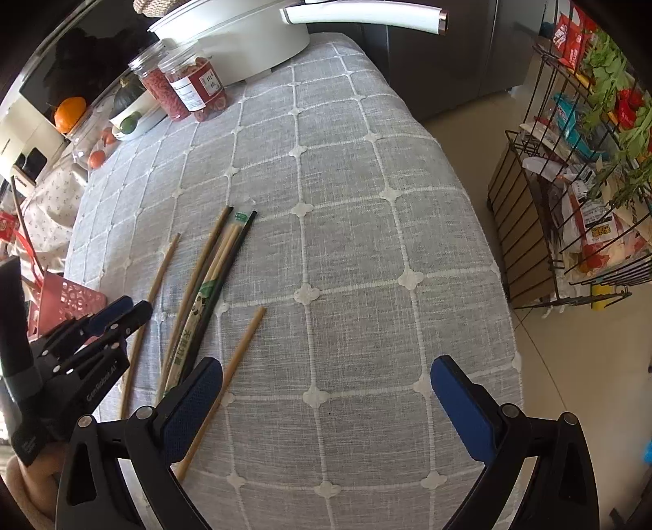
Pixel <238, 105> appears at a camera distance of 0.254 metres.
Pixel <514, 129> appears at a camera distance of 0.512 metres.
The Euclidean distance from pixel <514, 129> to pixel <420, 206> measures 0.763 metres.
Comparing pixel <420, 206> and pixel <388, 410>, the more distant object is pixel <420, 206>.
